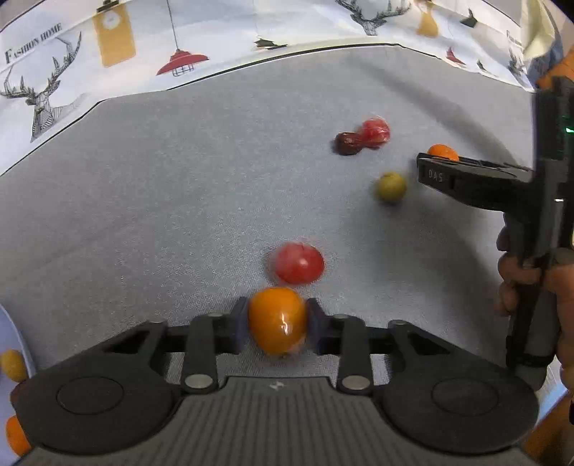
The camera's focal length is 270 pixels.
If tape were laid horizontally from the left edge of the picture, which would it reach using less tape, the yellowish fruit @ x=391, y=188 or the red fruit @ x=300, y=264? the red fruit
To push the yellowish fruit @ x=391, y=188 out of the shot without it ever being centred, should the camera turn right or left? left
